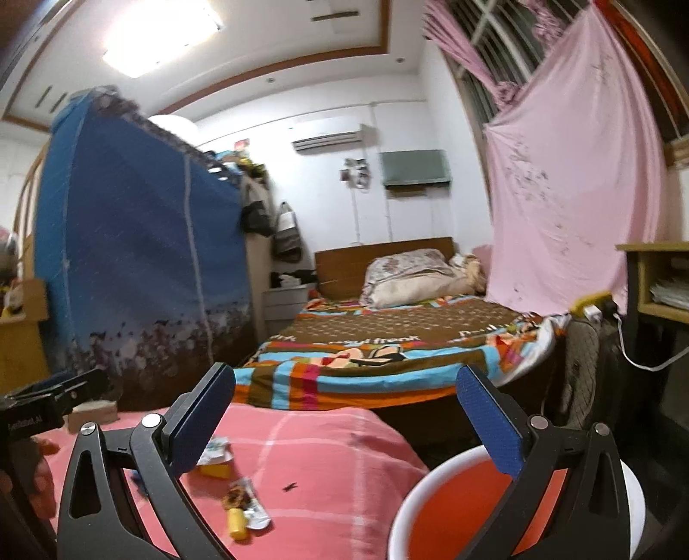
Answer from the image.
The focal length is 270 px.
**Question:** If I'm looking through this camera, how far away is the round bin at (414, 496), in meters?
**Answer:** 0.20

